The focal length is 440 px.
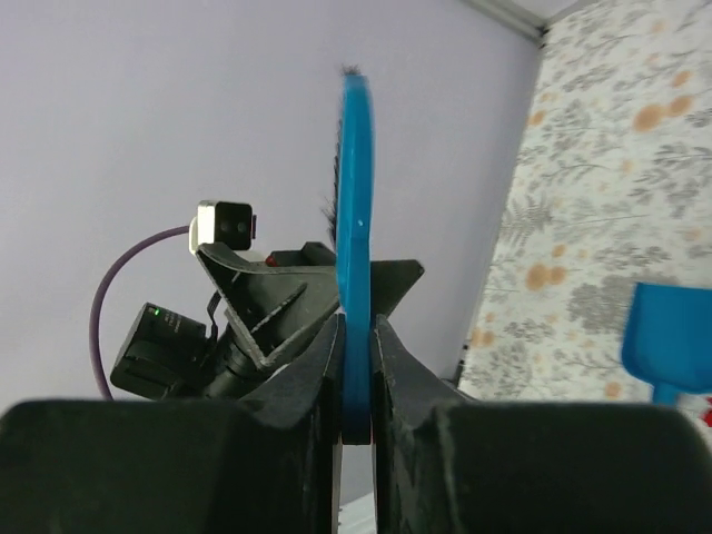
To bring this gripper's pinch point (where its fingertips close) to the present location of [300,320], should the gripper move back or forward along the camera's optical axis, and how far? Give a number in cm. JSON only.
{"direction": "forward", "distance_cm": 12.8}

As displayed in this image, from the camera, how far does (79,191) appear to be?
0.63 m

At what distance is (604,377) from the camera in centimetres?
54.7

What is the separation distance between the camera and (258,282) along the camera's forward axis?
0.963 feet

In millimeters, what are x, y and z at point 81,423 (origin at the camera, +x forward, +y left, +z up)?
(33, 21, -12)

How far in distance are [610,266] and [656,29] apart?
1.119ft

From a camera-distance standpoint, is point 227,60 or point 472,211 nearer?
point 227,60

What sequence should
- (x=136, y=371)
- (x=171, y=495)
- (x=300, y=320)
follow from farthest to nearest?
(x=136, y=371)
(x=300, y=320)
(x=171, y=495)

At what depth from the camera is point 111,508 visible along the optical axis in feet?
0.10

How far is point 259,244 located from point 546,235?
0.47 metres

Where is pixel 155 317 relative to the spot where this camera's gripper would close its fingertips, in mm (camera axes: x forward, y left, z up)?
(191, 159, -17)

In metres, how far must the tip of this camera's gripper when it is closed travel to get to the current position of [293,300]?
0.14

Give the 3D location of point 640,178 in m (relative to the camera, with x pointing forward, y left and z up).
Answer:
(0.568, -0.369, 0.123)

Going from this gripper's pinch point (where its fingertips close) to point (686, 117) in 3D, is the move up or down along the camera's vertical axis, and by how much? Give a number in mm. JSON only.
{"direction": "up", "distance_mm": 210}

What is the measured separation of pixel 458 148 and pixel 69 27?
0.65 meters

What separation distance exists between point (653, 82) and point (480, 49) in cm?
34.7

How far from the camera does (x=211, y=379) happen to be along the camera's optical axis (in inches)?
14.21

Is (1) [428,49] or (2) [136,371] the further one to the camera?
(1) [428,49]

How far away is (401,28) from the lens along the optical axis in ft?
2.54

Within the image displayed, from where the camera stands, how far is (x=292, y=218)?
29.19 inches

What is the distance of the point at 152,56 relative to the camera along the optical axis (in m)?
0.65

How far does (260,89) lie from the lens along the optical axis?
70.2 centimetres

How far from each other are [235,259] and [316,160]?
1.573ft

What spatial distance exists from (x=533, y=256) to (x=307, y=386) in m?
0.69

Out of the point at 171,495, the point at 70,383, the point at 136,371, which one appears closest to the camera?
the point at 171,495

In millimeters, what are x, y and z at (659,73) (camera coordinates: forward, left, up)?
(580, -402, 266)

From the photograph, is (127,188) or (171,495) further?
(127,188)
